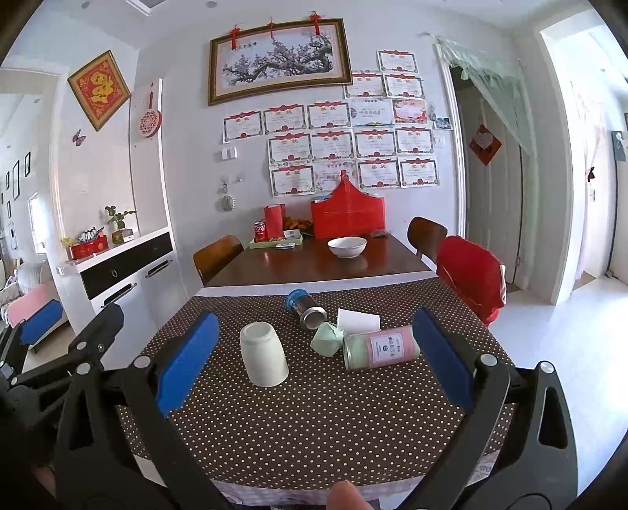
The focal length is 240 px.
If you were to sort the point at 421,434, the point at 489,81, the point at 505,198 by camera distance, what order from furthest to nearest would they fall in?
the point at 505,198, the point at 489,81, the point at 421,434

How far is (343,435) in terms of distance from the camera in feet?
0.878

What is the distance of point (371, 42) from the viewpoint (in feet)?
4.038

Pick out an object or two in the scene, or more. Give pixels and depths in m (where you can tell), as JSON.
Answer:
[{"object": "white cup", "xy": [358, 320], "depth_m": 0.471}, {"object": "pale green lid", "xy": [327, 339], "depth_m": 0.438}, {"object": "white bowl", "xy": [346, 246]}, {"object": "red bag", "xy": [347, 214], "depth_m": 1.347}, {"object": "dark blue can", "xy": [305, 306], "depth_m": 0.539}, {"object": "white cabinet", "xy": [117, 270], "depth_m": 1.033}]

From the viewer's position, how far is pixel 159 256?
57.27 inches

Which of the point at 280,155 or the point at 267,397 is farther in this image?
the point at 280,155

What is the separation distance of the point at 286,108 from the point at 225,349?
4.813 feet

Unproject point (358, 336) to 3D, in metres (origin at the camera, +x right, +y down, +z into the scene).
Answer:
(0.077, 0.161, 0.411)

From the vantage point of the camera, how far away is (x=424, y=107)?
1.336 meters

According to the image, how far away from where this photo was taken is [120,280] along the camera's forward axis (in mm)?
1046

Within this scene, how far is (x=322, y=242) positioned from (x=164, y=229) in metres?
1.195

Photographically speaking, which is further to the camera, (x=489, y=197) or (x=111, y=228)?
(x=489, y=197)

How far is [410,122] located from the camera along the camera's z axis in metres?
1.373

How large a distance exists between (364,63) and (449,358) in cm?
179.8

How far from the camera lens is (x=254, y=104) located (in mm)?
1404

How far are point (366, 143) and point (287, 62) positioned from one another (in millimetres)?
817

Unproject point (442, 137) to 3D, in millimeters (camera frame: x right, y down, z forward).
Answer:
(874, -756, 1380)

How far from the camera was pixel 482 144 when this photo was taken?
6.128ft
